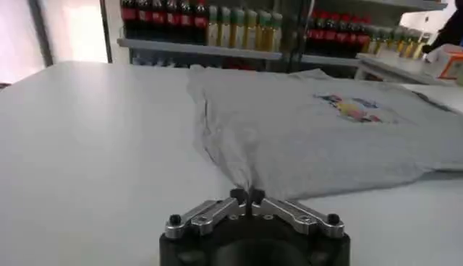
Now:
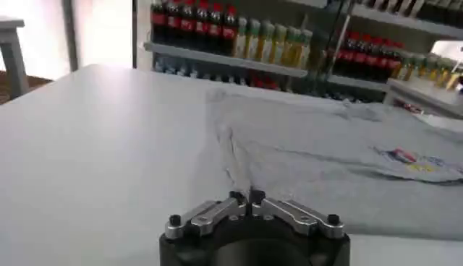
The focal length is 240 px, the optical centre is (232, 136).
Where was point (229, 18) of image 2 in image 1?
[199, 7]
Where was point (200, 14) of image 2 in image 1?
[170, 5]
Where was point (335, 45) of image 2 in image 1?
[304, 26]
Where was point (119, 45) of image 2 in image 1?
[94, 44]
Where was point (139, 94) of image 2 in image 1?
[109, 86]
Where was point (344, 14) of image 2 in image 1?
out of view
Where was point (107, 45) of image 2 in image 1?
[82, 45]
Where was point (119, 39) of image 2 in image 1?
[93, 37]
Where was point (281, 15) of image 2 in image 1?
out of view
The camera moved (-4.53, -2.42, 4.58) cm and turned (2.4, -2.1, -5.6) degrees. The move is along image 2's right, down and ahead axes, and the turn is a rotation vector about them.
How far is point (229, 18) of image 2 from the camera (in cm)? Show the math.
In image 1: (199, 7)
Lens distortion: small
Without the rotation = (199, 7) rotated by (-2.4, 2.1, 5.6) degrees = (220, 18)
Parallax in x = 220 - 229 = -9 px, too small to triangulate
Depth by eye ≈ 121.5 cm
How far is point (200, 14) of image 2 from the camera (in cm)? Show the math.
In image 1: (170, 5)
Lens distortion: small
Without the rotation = (170, 5) rotated by (-2.4, 2.1, 5.6) degrees = (193, 14)
Parallax in x = 193 - 200 = -7 px, too small to triangulate
Depth by eye ≈ 119.5 cm
